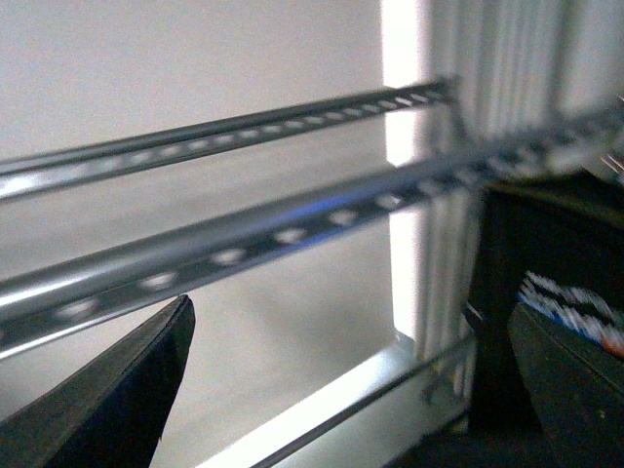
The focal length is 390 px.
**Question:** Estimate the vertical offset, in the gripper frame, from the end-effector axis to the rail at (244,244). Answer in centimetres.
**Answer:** 9.8 down

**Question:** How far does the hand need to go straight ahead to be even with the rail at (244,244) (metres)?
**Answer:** 0.199

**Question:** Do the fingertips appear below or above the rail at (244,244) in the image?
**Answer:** below

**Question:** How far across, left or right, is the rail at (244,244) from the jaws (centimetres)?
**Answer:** 6.6 to the left

